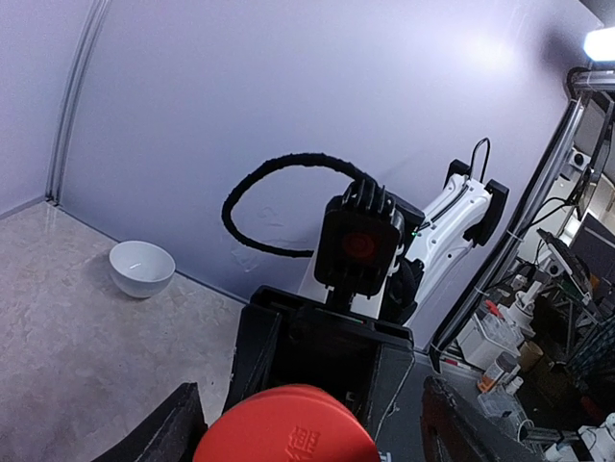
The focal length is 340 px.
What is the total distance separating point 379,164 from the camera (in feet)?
2.074

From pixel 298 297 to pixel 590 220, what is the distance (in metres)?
4.460

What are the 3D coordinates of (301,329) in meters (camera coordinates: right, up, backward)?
(-0.004, -0.053, -0.180)

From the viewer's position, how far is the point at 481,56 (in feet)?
1.768

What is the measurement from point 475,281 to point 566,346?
3.381 metres

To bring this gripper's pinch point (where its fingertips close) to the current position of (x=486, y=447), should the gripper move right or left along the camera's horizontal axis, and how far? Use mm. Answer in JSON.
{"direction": "right", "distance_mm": 37}

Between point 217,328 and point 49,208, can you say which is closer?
point 217,328

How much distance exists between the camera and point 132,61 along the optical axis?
58.5 centimetres

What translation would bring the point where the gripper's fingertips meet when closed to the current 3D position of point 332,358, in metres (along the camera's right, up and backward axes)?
(0.012, -0.020, -0.086)

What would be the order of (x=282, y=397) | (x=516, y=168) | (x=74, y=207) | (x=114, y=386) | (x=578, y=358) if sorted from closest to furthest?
(x=282, y=397)
(x=114, y=386)
(x=516, y=168)
(x=74, y=207)
(x=578, y=358)

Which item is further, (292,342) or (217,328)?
(217,328)

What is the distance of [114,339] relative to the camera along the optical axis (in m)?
0.435

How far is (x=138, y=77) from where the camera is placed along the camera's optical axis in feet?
1.960

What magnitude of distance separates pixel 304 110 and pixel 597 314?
3.794 m

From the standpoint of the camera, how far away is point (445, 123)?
1.948 ft

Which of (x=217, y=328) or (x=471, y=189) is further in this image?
(x=217, y=328)

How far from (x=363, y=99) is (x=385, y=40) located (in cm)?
12.2

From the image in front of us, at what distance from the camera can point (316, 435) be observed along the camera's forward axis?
0.249ft

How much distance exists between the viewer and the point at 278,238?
0.702 metres

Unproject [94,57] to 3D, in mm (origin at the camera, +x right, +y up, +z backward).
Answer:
(-477, 388, -582)

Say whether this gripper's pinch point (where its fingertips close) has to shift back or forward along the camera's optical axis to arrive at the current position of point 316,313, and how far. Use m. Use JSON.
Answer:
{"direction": "forward", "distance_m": 0.093}

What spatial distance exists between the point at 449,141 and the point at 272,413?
2.088 ft

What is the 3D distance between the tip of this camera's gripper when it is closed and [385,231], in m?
0.078

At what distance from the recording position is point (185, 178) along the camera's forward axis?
669 mm

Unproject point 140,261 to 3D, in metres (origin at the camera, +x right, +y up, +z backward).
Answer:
(-0.304, -0.053, -0.562)

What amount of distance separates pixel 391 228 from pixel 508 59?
63.2 cm

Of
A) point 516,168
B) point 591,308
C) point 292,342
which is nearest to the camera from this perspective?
point 292,342
